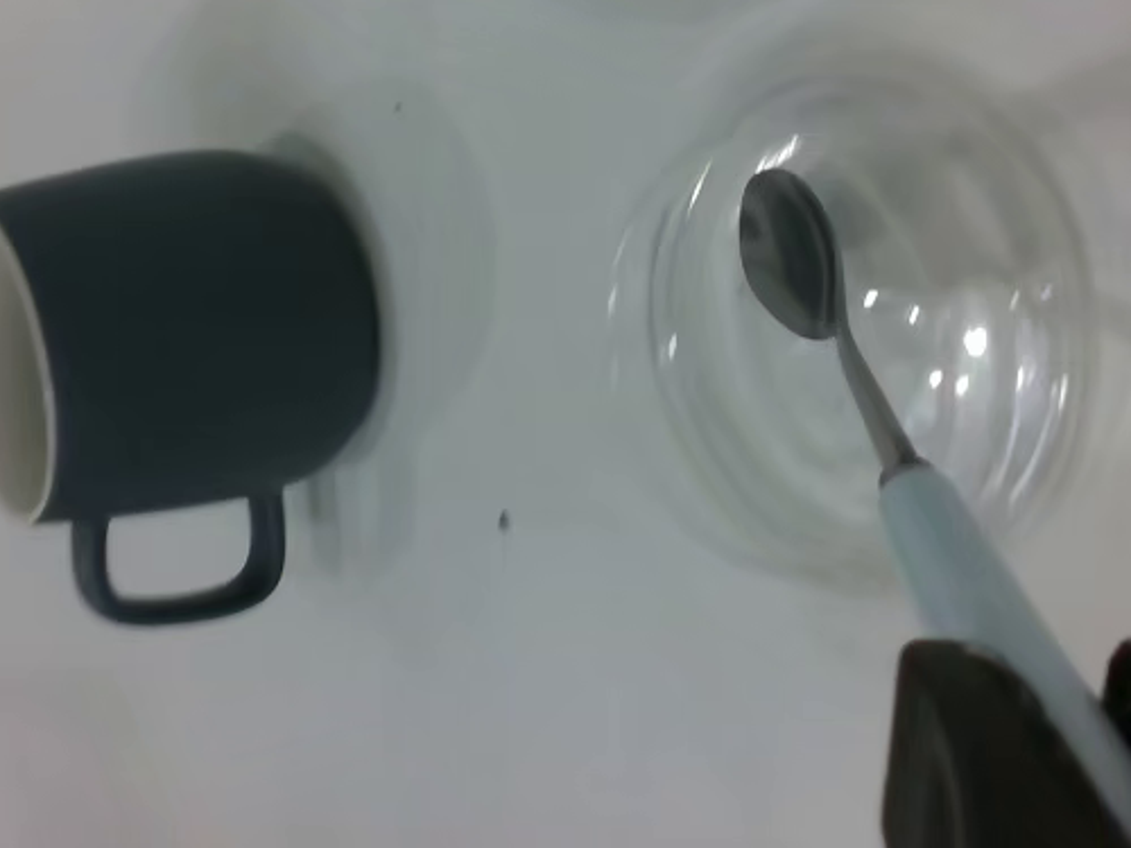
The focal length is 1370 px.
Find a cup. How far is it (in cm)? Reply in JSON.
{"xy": [166, 315], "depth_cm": 31.9}
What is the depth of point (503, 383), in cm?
32.0
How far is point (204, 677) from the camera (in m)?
0.488
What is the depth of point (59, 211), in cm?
32.2
